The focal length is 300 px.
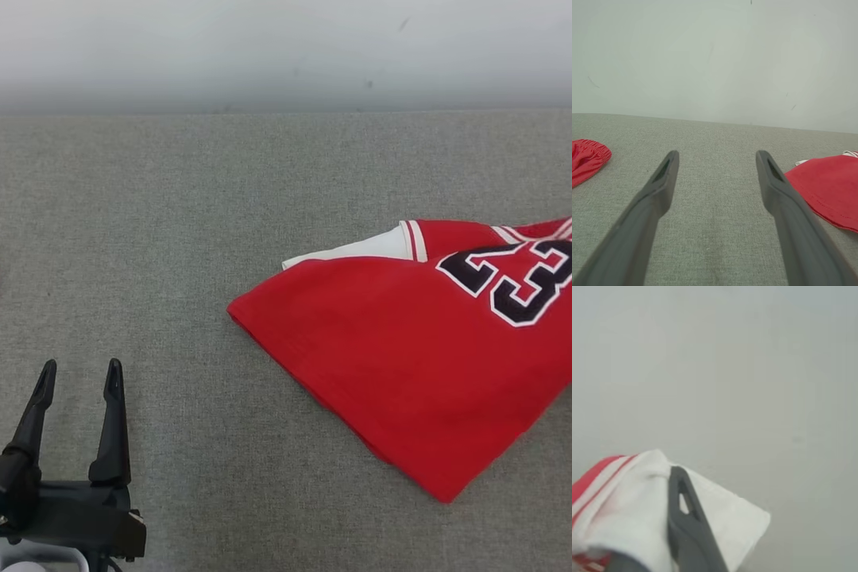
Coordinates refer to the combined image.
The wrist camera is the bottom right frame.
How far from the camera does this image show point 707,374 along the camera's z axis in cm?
43.2

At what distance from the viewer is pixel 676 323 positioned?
41.6 cm

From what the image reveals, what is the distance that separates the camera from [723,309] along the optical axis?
0.416 metres

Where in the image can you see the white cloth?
(641,511)

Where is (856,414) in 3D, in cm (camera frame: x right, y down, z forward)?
(19.9, -1.9, 45.1)

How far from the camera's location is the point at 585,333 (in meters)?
0.410

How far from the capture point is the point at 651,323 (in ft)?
1.359

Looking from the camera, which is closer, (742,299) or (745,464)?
(742,299)

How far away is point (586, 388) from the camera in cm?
43.0

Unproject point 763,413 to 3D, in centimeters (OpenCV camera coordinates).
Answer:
(6.8, -2.3, 44.9)

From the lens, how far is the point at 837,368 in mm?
438

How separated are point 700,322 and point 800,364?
15.0 centimetres

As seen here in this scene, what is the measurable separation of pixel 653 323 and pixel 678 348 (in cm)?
4.9

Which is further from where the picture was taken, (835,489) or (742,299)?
(835,489)

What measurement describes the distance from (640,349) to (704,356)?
0.302ft

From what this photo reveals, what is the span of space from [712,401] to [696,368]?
2.11 inches

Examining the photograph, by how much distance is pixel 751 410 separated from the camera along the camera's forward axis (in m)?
0.447

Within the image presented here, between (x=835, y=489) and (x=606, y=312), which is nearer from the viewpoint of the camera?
(x=606, y=312)
